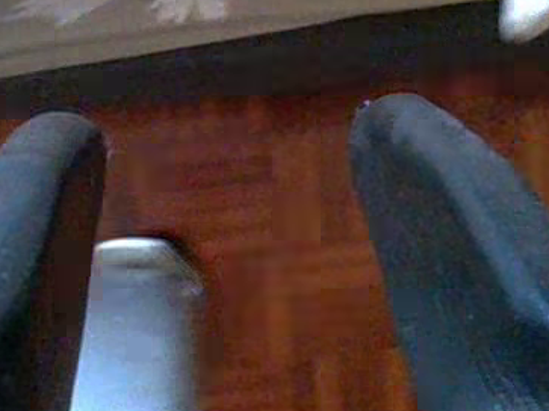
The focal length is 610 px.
distance from camera to the surface at 484,195? ~0.068 metres
distance from camera to the surface at 306,209? ~0.695 metres
distance from camera to the surface at 375,222? ~0.093 metres
